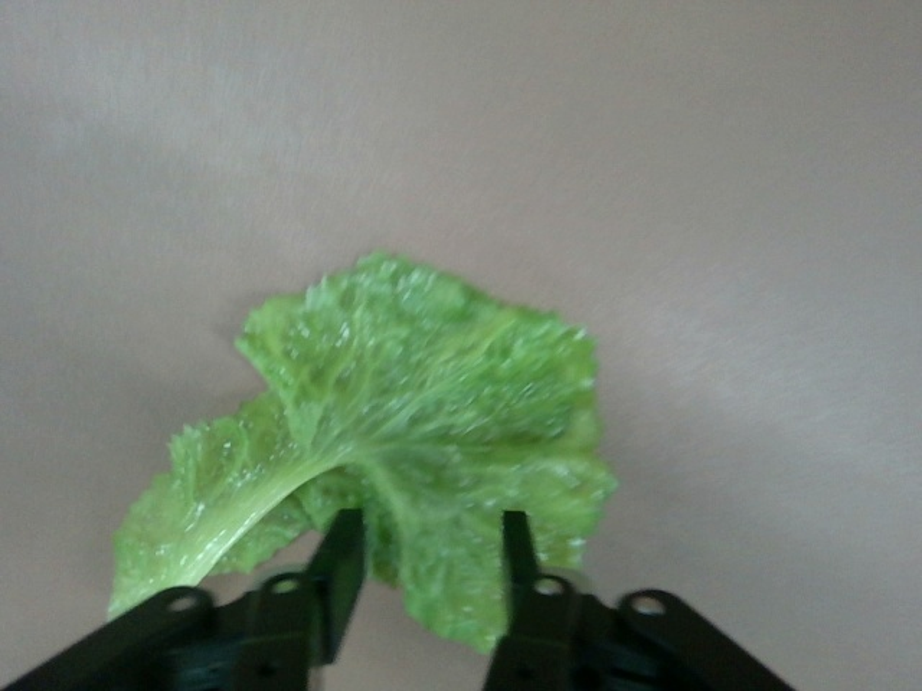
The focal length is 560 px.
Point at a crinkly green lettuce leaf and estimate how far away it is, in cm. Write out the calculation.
Pixel: (412, 432)
Edge pixels: (184, 429), (607, 469)
Apparent size = √((607 - 184)² + (469 - 429)²) = 425 px
Real size ≈ 13.9 cm
Distance from the camera = focal length · real size / apparent size = 560 · 13.9 / 425 = 18.3 cm
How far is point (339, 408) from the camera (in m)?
0.17
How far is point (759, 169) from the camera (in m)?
0.20
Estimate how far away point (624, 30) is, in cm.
18.6
